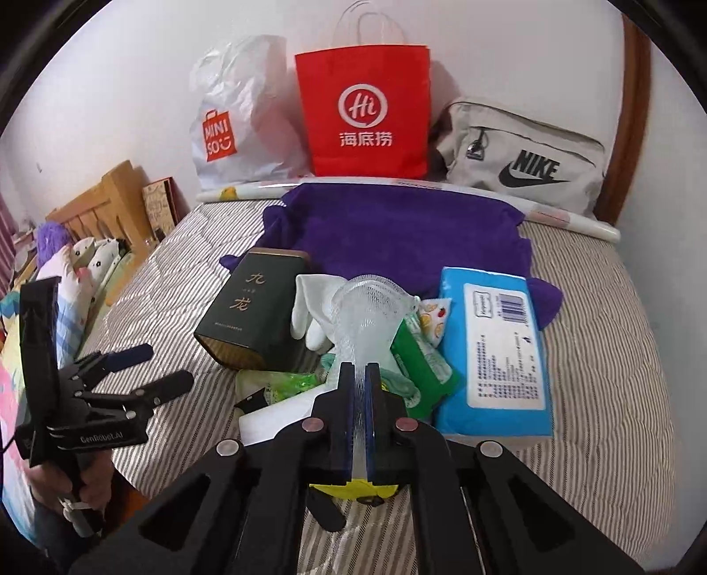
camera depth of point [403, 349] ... 223 mm
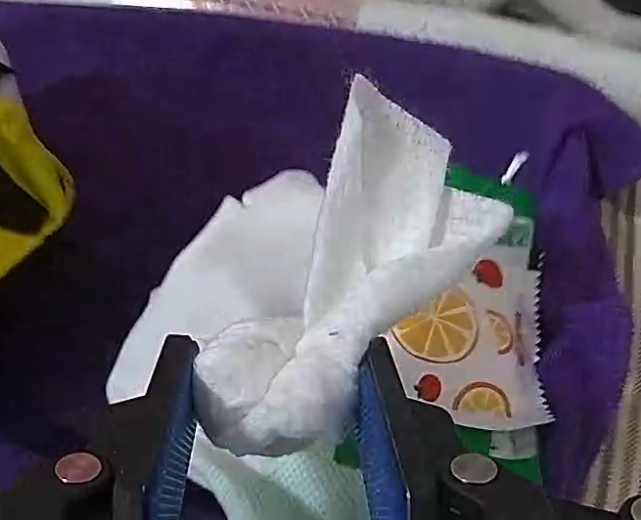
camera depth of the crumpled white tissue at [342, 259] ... 136 mm
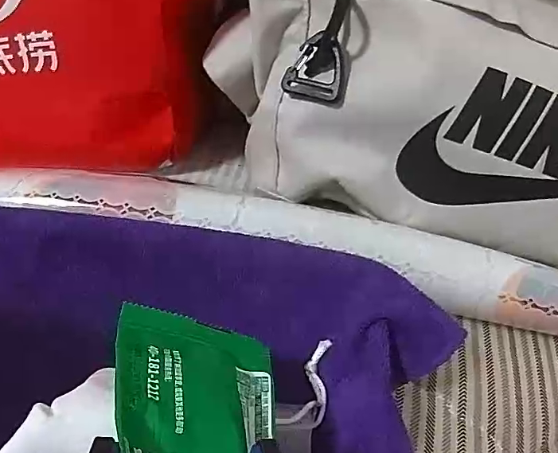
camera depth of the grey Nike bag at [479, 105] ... 219 mm
